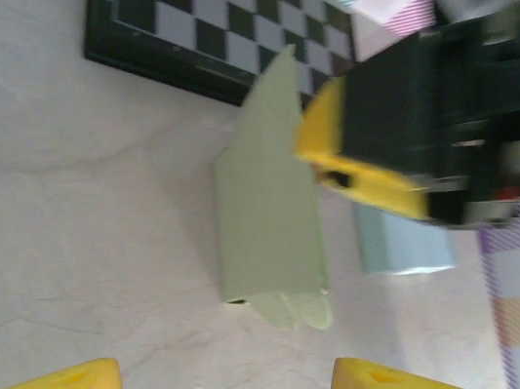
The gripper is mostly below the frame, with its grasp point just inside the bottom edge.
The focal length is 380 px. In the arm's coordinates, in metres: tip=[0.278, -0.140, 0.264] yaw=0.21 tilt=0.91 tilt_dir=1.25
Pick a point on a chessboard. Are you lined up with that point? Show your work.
Chessboard: pixel (206, 47)
Going straight down, the gripper lands at: (49, 360)
Gap right in the image ≈ 0.103 m
Gap up in the image ≈ 0.303 m
Image right, in the arm's axes = (cos(yaw), sin(yaw)) = (cos(0.21), sin(0.21)) = (0.978, 0.208)
Image up, in the arm's axes = (-sin(yaw), cos(yaw)) = (-0.208, 0.978)
Move = gap right * image right + gap up * image up = 0.103 * (0.978, 0.208) + 0.303 * (-0.208, 0.978) = (0.038, 0.318) m
Goal = tip + move = (0.278, -0.140) + (0.038, 0.318) = (0.316, 0.178) m
Distance to move = sqrt(0.038^2 + 0.318^2) = 0.320 m
Lined up (within 0.02 m)? 0.320 >= 0.02, so no
